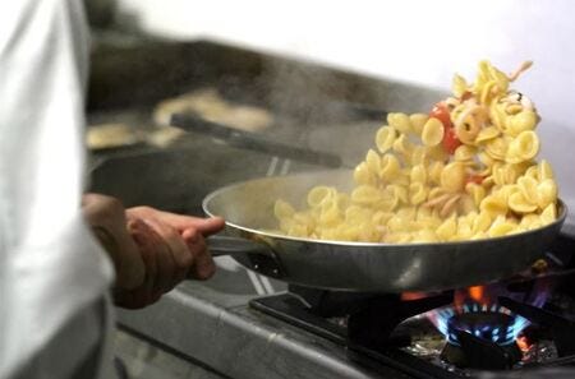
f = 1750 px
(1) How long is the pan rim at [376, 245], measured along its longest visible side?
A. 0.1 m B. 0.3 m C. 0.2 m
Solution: B
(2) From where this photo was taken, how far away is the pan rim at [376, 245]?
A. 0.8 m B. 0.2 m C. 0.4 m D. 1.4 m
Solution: D
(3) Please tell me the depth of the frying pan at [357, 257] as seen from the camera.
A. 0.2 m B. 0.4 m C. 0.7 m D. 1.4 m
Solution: D
